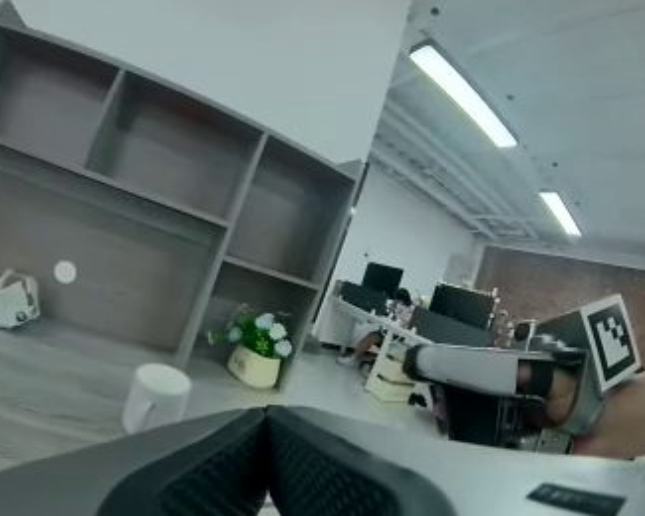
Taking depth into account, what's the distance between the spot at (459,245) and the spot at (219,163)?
About 5489 millimetres

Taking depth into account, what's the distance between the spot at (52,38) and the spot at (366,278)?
About 3851 millimetres

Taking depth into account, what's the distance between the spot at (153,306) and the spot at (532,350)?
About 714 millimetres

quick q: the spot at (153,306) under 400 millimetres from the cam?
No

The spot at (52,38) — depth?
About 336 millimetres

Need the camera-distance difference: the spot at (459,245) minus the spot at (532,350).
About 5172 millimetres

